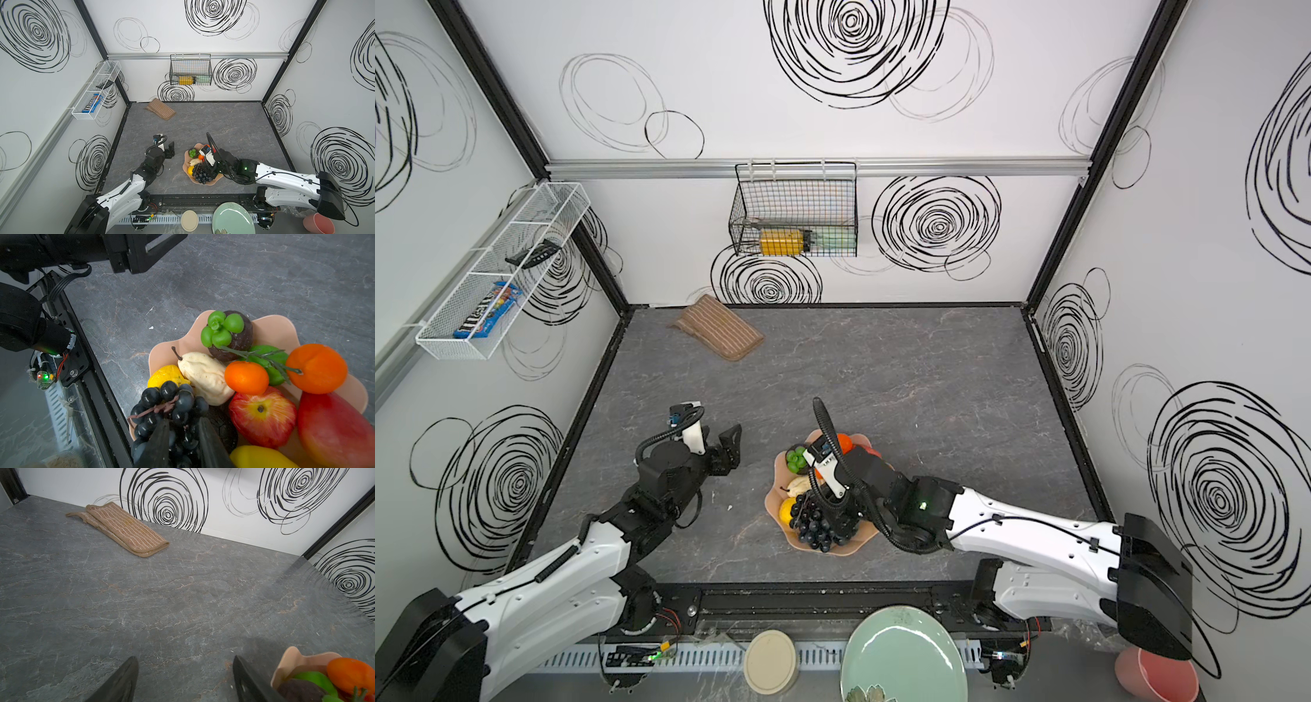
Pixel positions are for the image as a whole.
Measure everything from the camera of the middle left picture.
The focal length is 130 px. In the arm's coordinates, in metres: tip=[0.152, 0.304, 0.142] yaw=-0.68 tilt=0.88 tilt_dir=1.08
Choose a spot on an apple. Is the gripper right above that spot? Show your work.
Apple: at (261, 416)
Going straight down, the gripper lands at: (199, 414)
Offset right in the picture: about 0.072 m
Offset up in the picture: about 0.002 m
Picture right, in the arm's axes = (cos(yaw), sin(yaw)) = (cos(-0.68), sin(-0.68)) = (0.778, -0.629)
Picture up, in the arm's axes = (-sin(yaw), cos(yaw)) = (0.629, 0.778)
Move = offset right * picture right + offset up * picture up = 0.072 * (0.778, -0.629) + 0.002 * (0.629, 0.778) = (0.057, -0.044) m
New position = tip + move = (0.152, 0.304) + (0.057, -0.044) = (0.209, 0.260) m
Length of the move = sqrt(0.057^2 + (-0.044)^2) = 0.072 m
Lined up (within 0.02 m)? 0.072 >= 0.02, so no
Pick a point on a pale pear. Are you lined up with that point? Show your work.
Pale pear: at (205, 375)
Going straight down, the gripper lands at: (199, 414)
Offset right in the picture: about 0.015 m
Offset up in the picture: about 0.043 m
Picture right, in the arm's axes = (cos(yaw), sin(yaw)) = (cos(-0.68), sin(-0.68)) = (0.778, -0.629)
Picture up, in the arm's axes = (-sin(yaw), cos(yaw)) = (0.629, 0.778)
Move = offset right * picture right + offset up * picture up = 0.015 * (0.778, -0.629) + 0.043 * (0.629, 0.778) = (0.039, 0.024) m
New position = tip + move = (0.152, 0.304) + (0.039, 0.024) = (0.191, 0.328) m
Length of the move = sqrt(0.039^2 + 0.024^2) = 0.046 m
Lined up (within 0.02 m)? 0.046 >= 0.02, so no
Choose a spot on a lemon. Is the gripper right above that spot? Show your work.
Lemon: at (164, 375)
Going straight down, the gripper lands at: (199, 414)
Offset right in the picture: about -0.036 m
Offset up in the picture: about 0.047 m
Picture right, in the arm's axes = (cos(yaw), sin(yaw)) = (cos(-0.68), sin(-0.68)) = (0.778, -0.629)
Picture up, in the arm's axes = (-sin(yaw), cos(yaw)) = (0.629, 0.778)
Move = offset right * picture right + offset up * picture up = -0.036 * (0.778, -0.629) + 0.047 * (0.629, 0.778) = (0.002, 0.059) m
New position = tip + move = (0.152, 0.304) + (0.002, 0.059) = (0.154, 0.363) m
Length of the move = sqrt(0.002^2 + 0.059^2) = 0.059 m
Lined up (within 0.02 m)? 0.059 >= 0.02, so no
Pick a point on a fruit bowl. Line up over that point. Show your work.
Fruit bowl: at (272, 329)
Going straight down, the gripper lands at: (199, 414)
Offset right in the picture: about 0.110 m
Offset up in the picture: about 0.103 m
Picture right, in the arm's axes = (cos(yaw), sin(yaw)) = (cos(-0.68), sin(-0.68)) = (0.778, -0.629)
Picture up, in the arm's axes = (-sin(yaw), cos(yaw)) = (0.629, 0.778)
Move = offset right * picture right + offset up * picture up = 0.110 * (0.778, -0.629) + 0.103 * (0.629, 0.778) = (0.150, 0.011) m
New position = tip + move = (0.152, 0.304) + (0.150, 0.011) = (0.302, 0.315) m
Length of the move = sqrt(0.150^2 + 0.011^2) = 0.150 m
Already lined up (within 0.02 m)? 0.150 >= 0.02, so no
